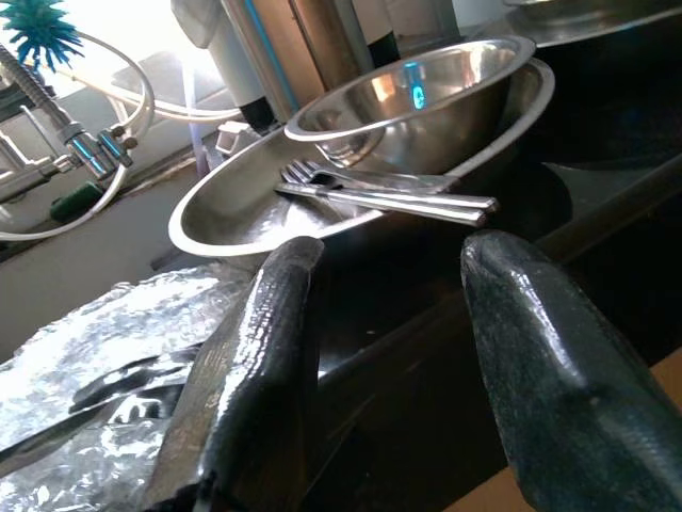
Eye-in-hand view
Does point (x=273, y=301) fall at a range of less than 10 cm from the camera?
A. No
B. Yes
B
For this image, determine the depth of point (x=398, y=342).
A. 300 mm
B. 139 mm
B
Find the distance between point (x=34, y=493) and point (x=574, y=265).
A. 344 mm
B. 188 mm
B
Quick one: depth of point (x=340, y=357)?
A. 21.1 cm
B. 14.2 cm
B
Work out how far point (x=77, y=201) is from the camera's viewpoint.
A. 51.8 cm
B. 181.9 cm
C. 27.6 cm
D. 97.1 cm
A
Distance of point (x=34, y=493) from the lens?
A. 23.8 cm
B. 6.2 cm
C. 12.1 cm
C
